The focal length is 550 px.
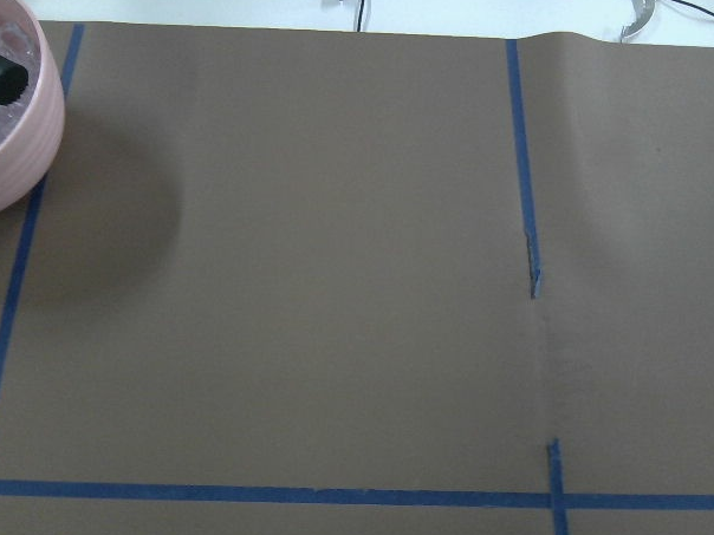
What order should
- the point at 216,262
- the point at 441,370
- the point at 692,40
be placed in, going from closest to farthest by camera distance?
the point at 441,370 < the point at 216,262 < the point at 692,40

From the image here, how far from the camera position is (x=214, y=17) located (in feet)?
2.036

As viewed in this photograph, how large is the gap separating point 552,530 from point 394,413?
131 mm

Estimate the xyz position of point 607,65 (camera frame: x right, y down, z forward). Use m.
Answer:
(0.229, -0.185, 0.500)

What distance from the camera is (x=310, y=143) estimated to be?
0.468 meters

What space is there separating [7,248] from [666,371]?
0.512 metres

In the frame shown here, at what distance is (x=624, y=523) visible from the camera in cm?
36.9

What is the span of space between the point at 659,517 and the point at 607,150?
0.949ft

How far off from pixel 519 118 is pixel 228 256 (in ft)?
0.903

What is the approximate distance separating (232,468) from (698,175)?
44.1 cm

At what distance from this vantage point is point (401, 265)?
431mm

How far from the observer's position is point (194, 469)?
0.379 m

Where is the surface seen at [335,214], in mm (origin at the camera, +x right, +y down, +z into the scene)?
(-18, -43, 446)

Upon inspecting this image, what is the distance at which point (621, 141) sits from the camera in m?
0.472

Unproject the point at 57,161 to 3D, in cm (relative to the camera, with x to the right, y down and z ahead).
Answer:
(-24.8, -8.8, 45.9)

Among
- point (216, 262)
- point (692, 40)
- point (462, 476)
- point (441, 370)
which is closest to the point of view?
point (462, 476)

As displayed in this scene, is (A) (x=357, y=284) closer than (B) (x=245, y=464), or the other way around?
(B) (x=245, y=464)

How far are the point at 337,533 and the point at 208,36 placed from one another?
431 mm

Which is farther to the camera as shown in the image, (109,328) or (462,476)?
(109,328)

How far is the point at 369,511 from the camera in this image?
1.217 ft

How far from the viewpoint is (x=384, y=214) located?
0.447m

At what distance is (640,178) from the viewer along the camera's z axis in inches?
18.11
